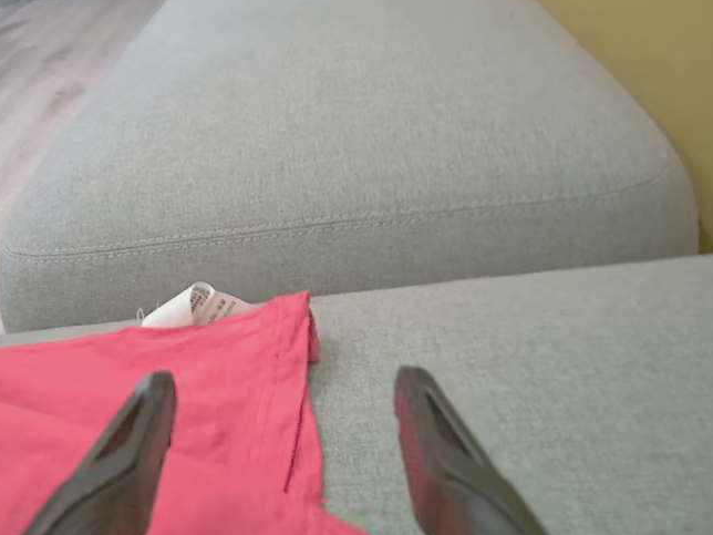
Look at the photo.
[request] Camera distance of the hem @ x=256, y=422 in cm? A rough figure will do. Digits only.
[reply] 19
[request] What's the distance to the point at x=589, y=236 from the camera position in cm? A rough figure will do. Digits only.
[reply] 40
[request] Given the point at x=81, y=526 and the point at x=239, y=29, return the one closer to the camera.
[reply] point at x=81, y=526
